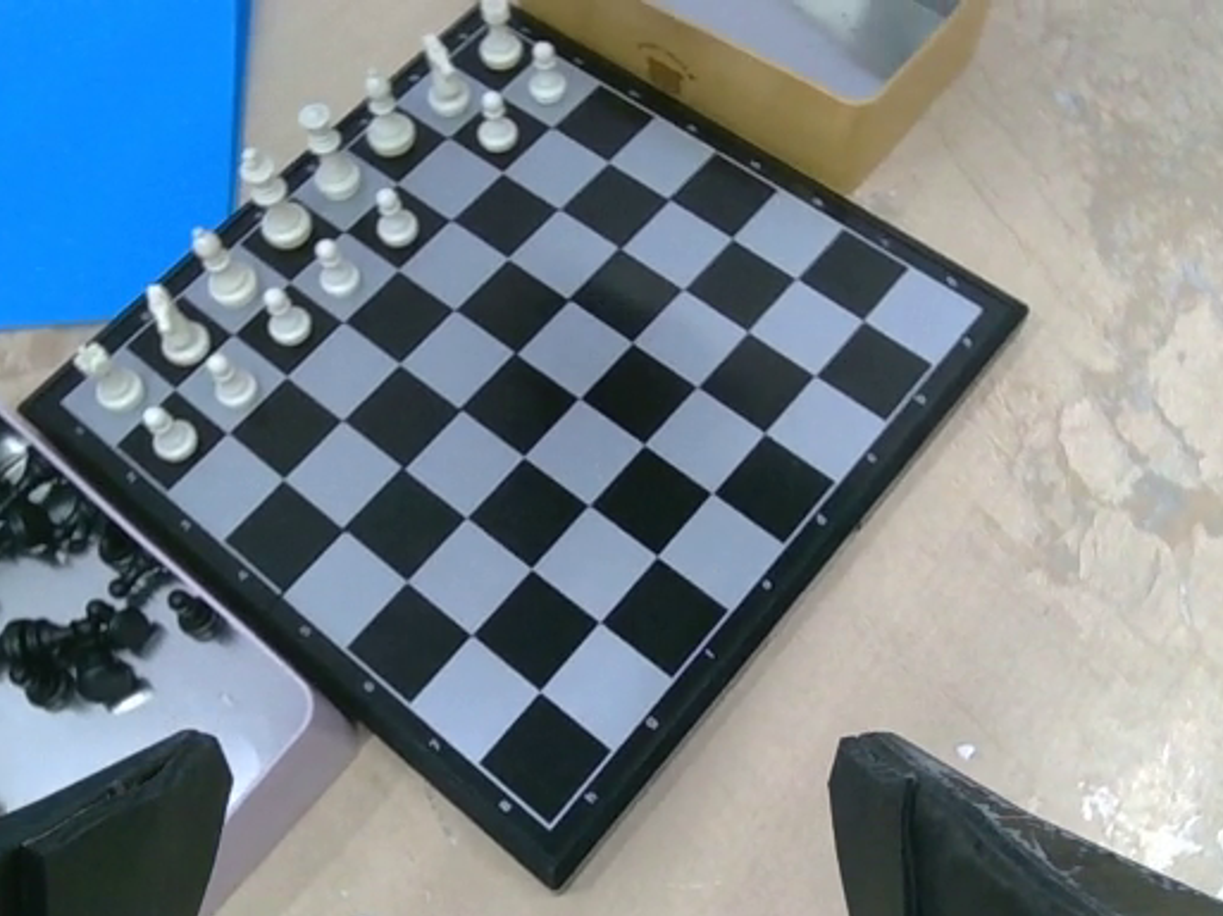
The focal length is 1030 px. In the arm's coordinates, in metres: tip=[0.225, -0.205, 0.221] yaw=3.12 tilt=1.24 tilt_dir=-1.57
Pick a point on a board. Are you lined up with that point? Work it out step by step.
Board: at (518, 506)
Going straight down, the gripper lands at: (610, 907)
Offset right in the image ≈ -0.032 m
Offset up in the image ≈ 0.137 m
Image right, in the arm's axes = (cos(yaw), sin(yaw)) = (cos(3.12), sin(3.12)) = (-1.000, 0.022)
Image up, in the arm's axes = (-sin(yaw), cos(yaw)) = (-0.022, -1.000)
Move = offset right × image right + offset up × image up = -0.032 × (-1.000, 0.022) + 0.137 × (-0.022, -1.000) = (0.029, -0.138) m
Target = tip + move = (0.225, -0.205) + (0.029, -0.138) = (0.254, -0.343) m
Distance to move = √(0.029² + (-0.138)²) = 0.141 m
Lined up (within 0.02 m)? 0.141 ≥ 0.02, so no
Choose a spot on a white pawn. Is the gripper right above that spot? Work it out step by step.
White pawn: at (499, 130)
Going straight down, the gripper lands at: (610, 907)
Offset right in the image ≈ -0.045 m
Offset up in the image ≈ 0.310 m
Image right, in the arm's axes = (cos(yaw), sin(yaw)) = (cos(3.12), sin(3.12)) = (-1.000, 0.022)
Image up, in the arm's axes = (-sin(yaw), cos(yaw)) = (-0.022, -1.000)
Move = offset right × image right + offset up × image up = -0.045 × (-1.000, 0.022) + 0.310 × (-0.022, -1.000) = (0.038, -0.311) m
Target = tip + move = (0.225, -0.205) + (0.038, -0.311) = (0.263, -0.516) m
Distance to move = √(0.038² + (-0.311)²) = 0.313 m
Lined up (within 0.02 m)? 0.313 ≥ 0.02, so no
